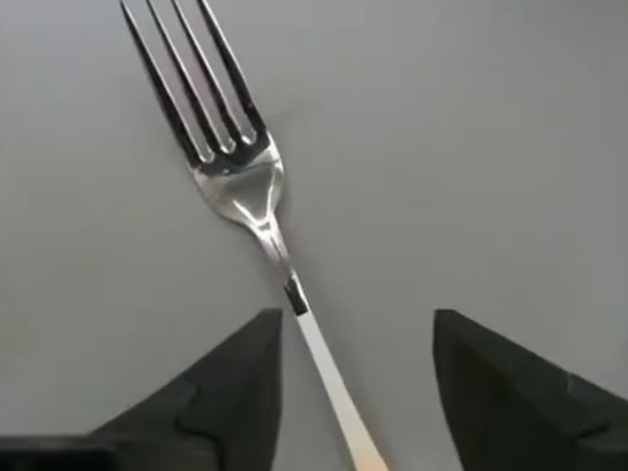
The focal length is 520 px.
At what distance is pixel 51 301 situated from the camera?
14.6cm

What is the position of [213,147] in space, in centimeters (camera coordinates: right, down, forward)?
(-2.9, -2.6, 15.1)

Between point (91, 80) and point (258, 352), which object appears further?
point (91, 80)

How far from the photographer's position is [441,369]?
0.322ft

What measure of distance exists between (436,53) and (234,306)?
97 millimetres

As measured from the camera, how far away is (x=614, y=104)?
0.16 metres

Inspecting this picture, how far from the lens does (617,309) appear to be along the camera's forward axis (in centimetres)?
15.2

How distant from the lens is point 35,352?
0.14 metres

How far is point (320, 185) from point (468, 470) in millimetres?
88

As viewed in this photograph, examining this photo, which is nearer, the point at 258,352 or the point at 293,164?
the point at 258,352

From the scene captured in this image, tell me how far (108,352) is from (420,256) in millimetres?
93

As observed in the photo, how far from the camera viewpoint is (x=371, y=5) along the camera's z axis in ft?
0.52

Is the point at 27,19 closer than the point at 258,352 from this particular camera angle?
No

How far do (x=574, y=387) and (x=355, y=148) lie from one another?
0.10 meters

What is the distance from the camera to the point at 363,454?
14.5cm

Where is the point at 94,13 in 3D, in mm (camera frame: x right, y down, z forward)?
(-66, -66, 154)

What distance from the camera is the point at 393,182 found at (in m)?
0.15

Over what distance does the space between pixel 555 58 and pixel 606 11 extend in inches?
0.90

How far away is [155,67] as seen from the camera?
0.501ft

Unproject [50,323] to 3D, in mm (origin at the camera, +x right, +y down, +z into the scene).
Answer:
(-75, 25, 145)

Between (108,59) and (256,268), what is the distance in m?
0.08
